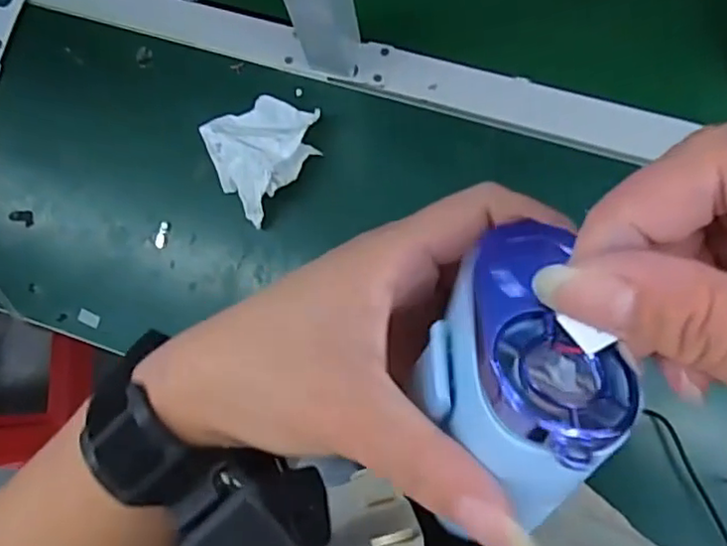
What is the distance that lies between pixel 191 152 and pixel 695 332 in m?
0.527

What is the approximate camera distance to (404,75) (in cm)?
57.2

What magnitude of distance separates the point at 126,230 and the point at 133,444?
42.1cm

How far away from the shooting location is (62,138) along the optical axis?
1.966ft

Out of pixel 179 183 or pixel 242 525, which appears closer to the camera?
pixel 242 525

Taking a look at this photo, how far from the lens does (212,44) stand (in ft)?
1.953

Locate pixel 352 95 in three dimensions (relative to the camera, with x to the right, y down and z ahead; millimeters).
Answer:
(-10, -158, 568)

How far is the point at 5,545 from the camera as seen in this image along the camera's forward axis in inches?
9.04

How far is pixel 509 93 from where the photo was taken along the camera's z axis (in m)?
0.563

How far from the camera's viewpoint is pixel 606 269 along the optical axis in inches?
5.44

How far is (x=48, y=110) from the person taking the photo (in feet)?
1.976

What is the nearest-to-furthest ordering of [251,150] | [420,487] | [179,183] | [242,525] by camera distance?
1. [420,487]
2. [242,525]
3. [251,150]
4. [179,183]

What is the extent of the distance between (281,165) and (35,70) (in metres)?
0.283

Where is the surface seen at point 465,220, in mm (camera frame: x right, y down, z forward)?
(31, -16, 199)

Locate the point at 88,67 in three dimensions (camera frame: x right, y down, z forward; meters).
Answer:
(-0.267, -0.200, 0.601)

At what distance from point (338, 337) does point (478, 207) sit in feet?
0.196

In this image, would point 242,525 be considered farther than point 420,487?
Yes

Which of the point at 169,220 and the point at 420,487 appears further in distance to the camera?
the point at 169,220

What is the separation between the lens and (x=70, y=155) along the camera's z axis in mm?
598

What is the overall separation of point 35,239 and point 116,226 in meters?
0.082

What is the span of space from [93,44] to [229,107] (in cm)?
16.2

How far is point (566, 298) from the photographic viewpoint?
0.142 metres

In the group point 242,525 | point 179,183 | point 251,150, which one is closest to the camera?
point 242,525
